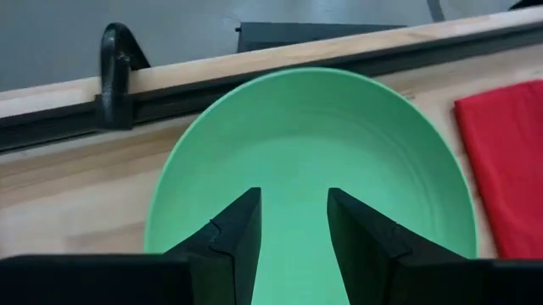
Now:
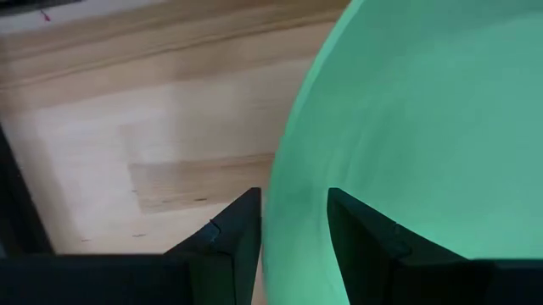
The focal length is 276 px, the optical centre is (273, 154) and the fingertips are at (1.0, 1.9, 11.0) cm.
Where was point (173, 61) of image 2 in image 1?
[95, 173]
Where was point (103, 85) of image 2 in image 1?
[50, 190]
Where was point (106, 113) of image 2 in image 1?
[51, 205]
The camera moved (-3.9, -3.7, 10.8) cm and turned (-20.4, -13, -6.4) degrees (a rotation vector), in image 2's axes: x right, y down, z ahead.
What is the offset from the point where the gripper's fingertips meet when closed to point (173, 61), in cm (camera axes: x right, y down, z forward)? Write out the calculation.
Match in image 1: (95, 173)
Lens distortion: small
Without the rotation = (95, 173) rotated by (20.4, 13, 6.4) degrees = (172, 60)
Disparity in x = 172 - 173 = -1 px, too small to triangulate
Estimated depth ~ 11.3 cm
Right of the camera = (x - centre x) * depth / focal length = (173 - 273) * 11.3 / 276 = -4.1 cm
Down from the camera = (y - centre y) * depth / focal length = (61 - 154) * 11.3 / 276 = -3.8 cm
Offset = (right, down, depth) - fingertips = (-4.1, -3.8, 11.3) - (1.0, 1.9, 11.0) = (-5.1, -5.7, 0.3) cm
Between the fingers? no
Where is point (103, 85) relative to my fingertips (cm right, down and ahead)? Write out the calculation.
Match in image 1: (50, 190)
Lens distortion: small
Without the rotation = (50, 190) rotated by (20.4, 13, 6.4) degrees = (137, 73)
Disparity in x = 137 - 103 = 34 px
Pixels from centre = 137 - 273 = -136 px
Depth = (focal length * move right - pixels from centre * move ahead) / disparity = (276 * (-3.9) - (-136) * 10.8) / 34 = (-1076.4 - (-1468.8)) / 34 = 392.4 / 34 = 11.5 cm
Right of the camera = (x - centre x) * depth / focal length = (103 - 273) * 11.5 / 276 = -7.1 cm
Down from the camera = (y - centre y) * depth / focal length = (85 - 154) * 11.5 / 276 = -2.9 cm
Offset = (right, down, depth) - fingertips = (-7.1, -2.9, 11.5) - (1.0, 1.9, 11.0) = (-8.1, -4.8, 0.5) cm
Between the fingers? no
